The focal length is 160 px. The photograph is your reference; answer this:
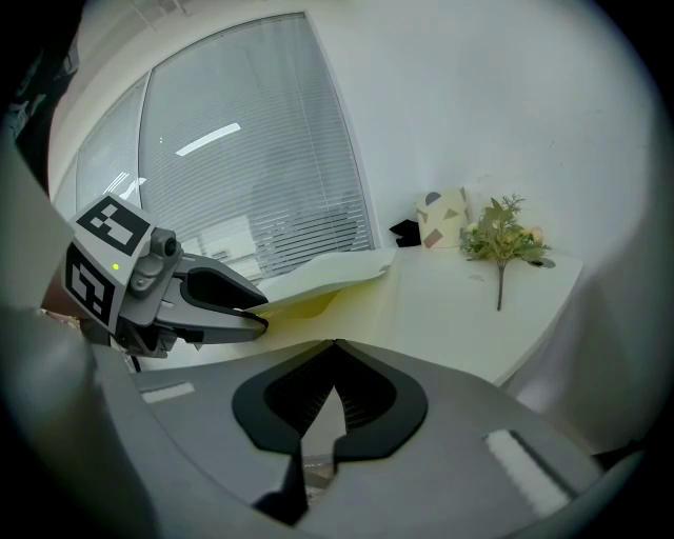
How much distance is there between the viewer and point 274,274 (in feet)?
2.222

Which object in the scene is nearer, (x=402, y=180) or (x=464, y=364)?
(x=464, y=364)

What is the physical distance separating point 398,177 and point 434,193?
24.1cm

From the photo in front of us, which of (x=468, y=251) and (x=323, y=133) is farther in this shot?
(x=323, y=133)

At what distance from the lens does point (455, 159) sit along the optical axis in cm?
41.7

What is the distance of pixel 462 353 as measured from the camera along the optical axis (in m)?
0.131

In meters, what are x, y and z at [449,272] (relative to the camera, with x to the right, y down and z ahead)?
(0.245, 0.016, 0.307)

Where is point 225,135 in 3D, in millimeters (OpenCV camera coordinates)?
(-489, -569, 494)

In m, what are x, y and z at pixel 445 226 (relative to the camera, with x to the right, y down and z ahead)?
(0.338, -0.118, 0.433)

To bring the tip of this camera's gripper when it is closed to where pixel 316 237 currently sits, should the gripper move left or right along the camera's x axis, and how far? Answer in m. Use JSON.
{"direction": "left", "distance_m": 0.082}

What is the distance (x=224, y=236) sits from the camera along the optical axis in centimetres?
60.7

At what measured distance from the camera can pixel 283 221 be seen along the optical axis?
2.071 ft

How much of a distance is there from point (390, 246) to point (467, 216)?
321mm

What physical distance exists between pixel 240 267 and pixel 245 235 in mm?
150

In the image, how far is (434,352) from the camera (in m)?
0.148

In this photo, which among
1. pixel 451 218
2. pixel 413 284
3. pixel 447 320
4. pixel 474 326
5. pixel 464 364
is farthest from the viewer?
pixel 451 218

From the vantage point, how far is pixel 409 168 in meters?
0.594

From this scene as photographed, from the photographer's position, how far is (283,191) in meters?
0.601

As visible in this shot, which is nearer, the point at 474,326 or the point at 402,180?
the point at 474,326

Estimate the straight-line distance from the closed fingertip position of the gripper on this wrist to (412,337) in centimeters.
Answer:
13.1

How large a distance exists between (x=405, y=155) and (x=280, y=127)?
549mm

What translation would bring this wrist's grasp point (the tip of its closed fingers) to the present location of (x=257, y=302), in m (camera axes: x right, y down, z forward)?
(-0.085, -0.009, 0.063)

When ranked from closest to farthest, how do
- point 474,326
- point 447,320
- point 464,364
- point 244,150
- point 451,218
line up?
1. point 464,364
2. point 474,326
3. point 447,320
4. point 451,218
5. point 244,150

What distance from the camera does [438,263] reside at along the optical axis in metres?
0.364

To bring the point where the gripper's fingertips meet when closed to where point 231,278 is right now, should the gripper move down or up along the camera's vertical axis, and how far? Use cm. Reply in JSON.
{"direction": "up", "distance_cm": 3.8}

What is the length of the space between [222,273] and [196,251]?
69.5 cm

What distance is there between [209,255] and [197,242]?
8.4cm
